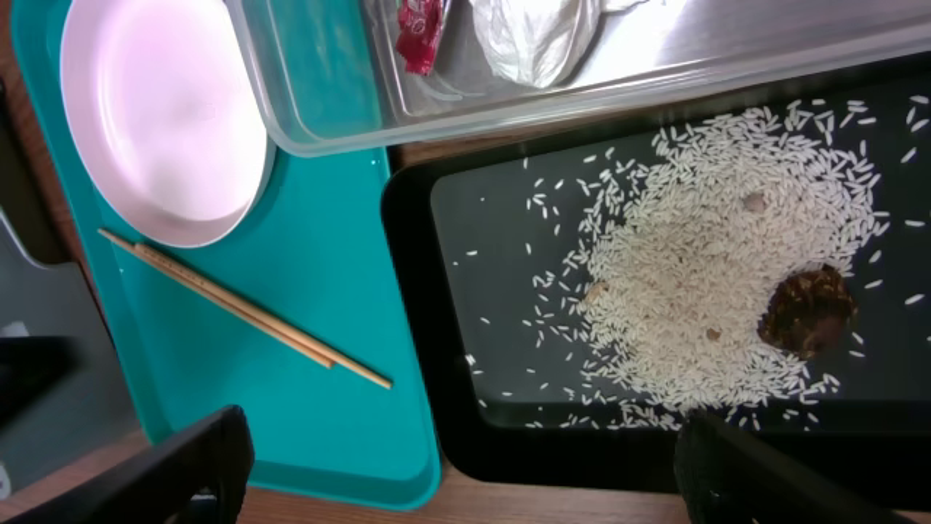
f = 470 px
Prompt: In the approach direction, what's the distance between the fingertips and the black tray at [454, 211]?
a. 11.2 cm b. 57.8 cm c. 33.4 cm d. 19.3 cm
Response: d. 19.3 cm

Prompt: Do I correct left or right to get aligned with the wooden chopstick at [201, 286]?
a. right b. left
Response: b. left

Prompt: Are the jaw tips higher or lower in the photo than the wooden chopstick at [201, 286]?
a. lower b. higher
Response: a. lower

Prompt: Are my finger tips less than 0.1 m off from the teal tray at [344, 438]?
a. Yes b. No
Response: b. No

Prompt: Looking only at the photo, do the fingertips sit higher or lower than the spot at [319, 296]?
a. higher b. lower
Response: b. lower

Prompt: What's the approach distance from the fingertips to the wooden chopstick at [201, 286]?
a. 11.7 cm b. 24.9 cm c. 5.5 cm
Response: b. 24.9 cm

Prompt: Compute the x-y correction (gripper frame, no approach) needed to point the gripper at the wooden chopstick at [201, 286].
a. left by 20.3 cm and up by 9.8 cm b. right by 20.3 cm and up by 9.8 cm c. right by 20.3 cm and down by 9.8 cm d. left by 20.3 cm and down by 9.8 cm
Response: d. left by 20.3 cm and down by 9.8 cm

